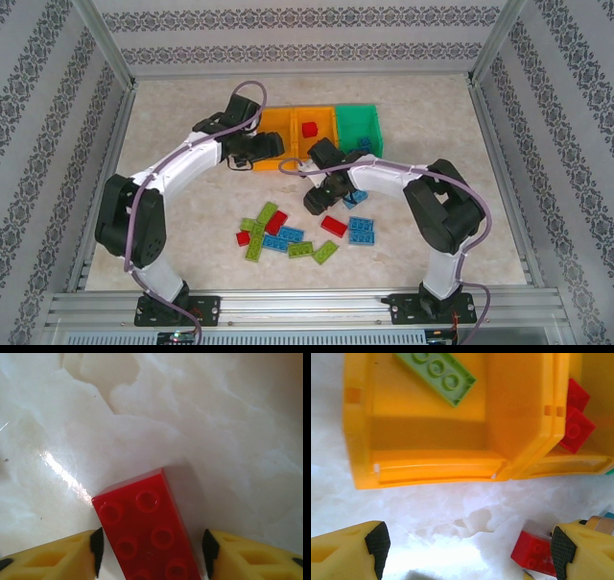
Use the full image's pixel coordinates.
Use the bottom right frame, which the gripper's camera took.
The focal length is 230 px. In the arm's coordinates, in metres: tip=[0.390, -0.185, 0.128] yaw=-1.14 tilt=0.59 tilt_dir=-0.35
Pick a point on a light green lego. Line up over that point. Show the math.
Light green lego: pixel (436, 364)
Where the gripper would land: (413, 484)
Offset right in the image ≈ 0.015 m
Offset up in the image ≈ 0.101 m
Image right, in the arm's axes = (cos(yaw), sin(yaw)) = (cos(-1.14), sin(-1.14)) = (0.418, -0.909)
Image up, in the arm's axes = (-sin(yaw), cos(yaw)) = (0.909, 0.418)
Move = offset right × image right + offset up × image up = 0.015 × (0.418, -0.909) + 0.101 × (0.909, 0.418) = (0.098, 0.029) m
New position = tip + move = (0.390, -0.185) + (0.098, 0.029) = (0.488, -0.156) m
Distance to move = √(0.098² + 0.029²) = 0.102 m
Lined up before moving (within 0.02 m)? 0.102 ≥ 0.02, so no
